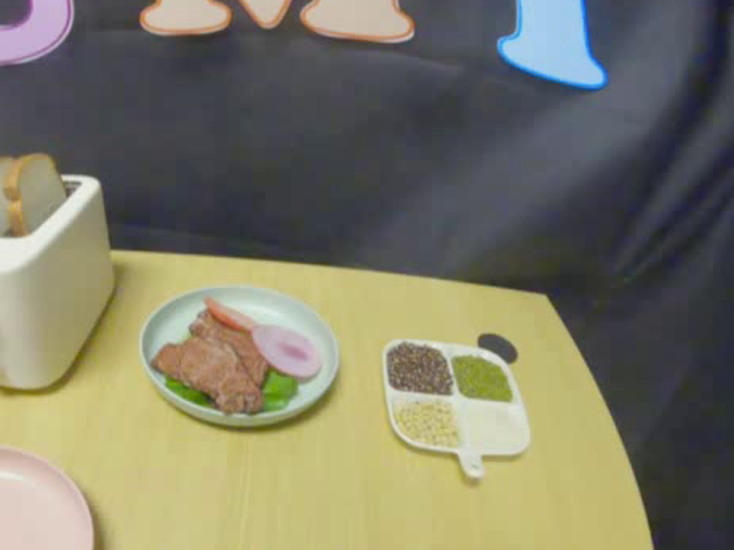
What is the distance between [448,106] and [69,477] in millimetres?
696

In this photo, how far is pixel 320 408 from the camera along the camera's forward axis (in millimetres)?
497

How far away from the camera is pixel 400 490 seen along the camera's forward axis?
1.426 feet

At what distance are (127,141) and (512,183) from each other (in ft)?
1.849

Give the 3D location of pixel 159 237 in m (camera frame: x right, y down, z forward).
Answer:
(-0.315, -0.072, 0.765)

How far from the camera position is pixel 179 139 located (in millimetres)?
693

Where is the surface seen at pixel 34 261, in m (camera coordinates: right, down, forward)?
(-0.264, -0.021, 0.363)

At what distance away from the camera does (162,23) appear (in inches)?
23.80

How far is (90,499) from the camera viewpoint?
0.338 m

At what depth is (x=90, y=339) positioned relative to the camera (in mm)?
504

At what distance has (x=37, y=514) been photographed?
0.304 m

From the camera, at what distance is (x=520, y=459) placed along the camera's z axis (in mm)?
504

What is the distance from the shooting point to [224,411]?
42.0cm

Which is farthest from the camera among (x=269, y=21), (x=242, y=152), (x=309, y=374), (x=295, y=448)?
(x=242, y=152)

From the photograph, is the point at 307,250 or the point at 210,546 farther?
the point at 307,250

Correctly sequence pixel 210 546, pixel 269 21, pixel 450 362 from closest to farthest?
1. pixel 210 546
2. pixel 450 362
3. pixel 269 21

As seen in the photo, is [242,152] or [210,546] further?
[242,152]

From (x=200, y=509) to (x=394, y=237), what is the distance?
0.546 meters

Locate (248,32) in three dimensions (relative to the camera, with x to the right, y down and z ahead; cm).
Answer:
(-11.5, -37.8, 63.2)

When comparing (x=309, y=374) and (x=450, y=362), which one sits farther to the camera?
(x=450, y=362)

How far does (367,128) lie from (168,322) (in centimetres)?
41.3

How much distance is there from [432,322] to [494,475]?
0.827 feet

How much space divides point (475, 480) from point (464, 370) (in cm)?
14.7
